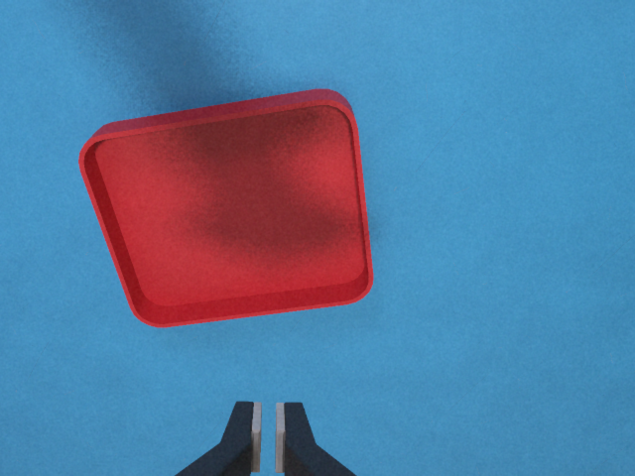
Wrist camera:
Looking at this photo, would you say the tray seen at (233, 208) is nearer to the camera than the spot at pixel (198, 394)? yep
What's the range from the camera to the spot at pixel (25, 374), in inches? Roughly is fine. Just the number. 20
If I drew a straight line from the tray seen at (233, 208) to the spot at pixel (298, 81), how long would it be, in inches? Roughly is fine. Just the number. 4
Can you tell how far the spot at pixel (593, 451) is from the camera, in inches? Roughly is fine. Just the number. 23
